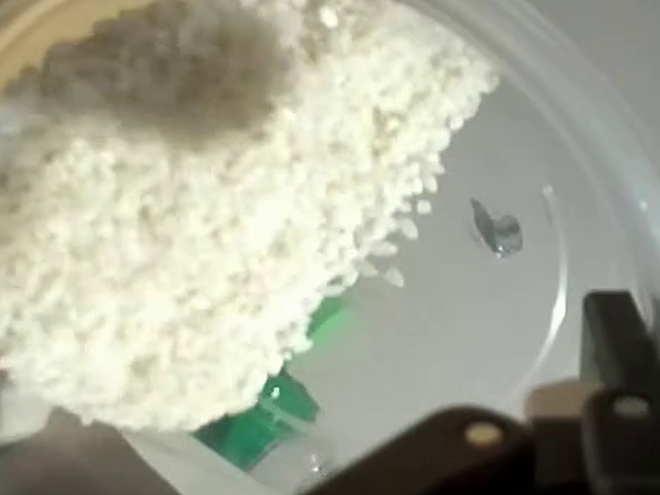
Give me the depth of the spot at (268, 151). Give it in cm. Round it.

19 centimeters

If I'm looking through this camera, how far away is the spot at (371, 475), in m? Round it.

0.11 meters

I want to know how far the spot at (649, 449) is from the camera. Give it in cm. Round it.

11 centimeters

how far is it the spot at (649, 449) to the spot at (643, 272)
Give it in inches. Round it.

2 inches

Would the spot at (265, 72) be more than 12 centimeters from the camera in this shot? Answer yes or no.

yes

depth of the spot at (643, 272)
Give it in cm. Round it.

16 centimeters

